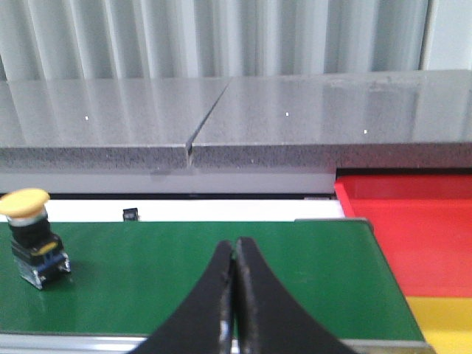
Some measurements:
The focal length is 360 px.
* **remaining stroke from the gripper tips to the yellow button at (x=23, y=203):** 6.0 inches
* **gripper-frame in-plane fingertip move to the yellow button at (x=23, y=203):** Left 6.4 inches / down 2.0 inches
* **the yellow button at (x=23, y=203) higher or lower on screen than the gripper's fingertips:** Higher
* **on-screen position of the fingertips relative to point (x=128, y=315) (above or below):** Above
